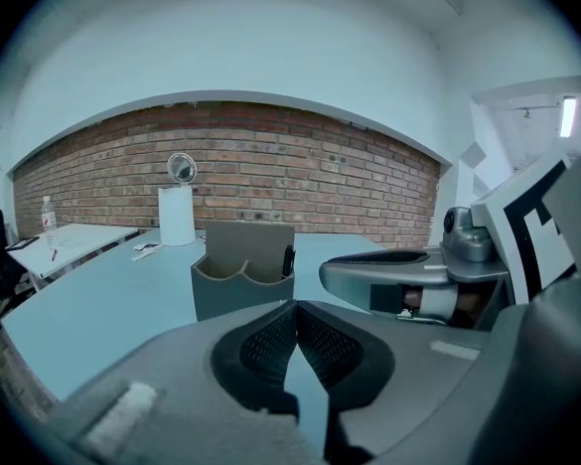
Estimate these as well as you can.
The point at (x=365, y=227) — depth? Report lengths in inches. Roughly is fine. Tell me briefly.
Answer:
Roughly 35 inches.
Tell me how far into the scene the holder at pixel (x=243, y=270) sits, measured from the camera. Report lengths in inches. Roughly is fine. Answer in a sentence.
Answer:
The holder at pixel (x=243, y=270) sits about 8 inches away.
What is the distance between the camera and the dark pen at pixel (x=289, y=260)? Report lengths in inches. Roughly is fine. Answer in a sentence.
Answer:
That's 8 inches.
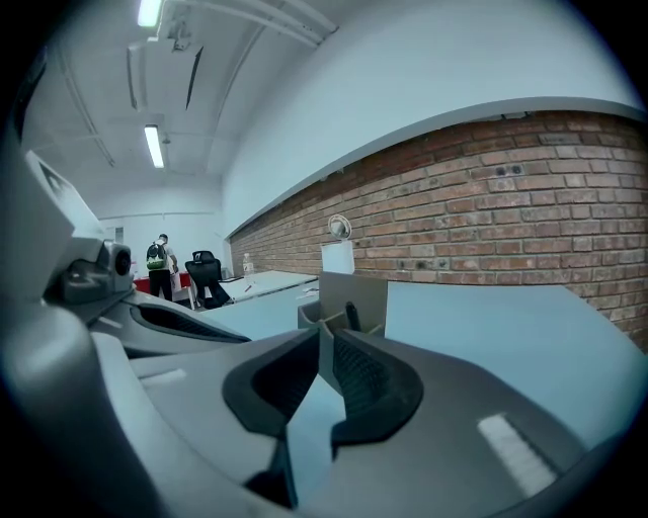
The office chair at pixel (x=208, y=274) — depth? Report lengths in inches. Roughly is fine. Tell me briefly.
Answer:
Roughly 63 inches.
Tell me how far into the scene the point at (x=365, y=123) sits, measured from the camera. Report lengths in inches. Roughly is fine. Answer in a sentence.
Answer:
The point at (x=365, y=123) sits about 22 inches away.
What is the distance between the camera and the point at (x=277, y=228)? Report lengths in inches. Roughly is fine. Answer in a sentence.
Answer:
That's 57 inches.
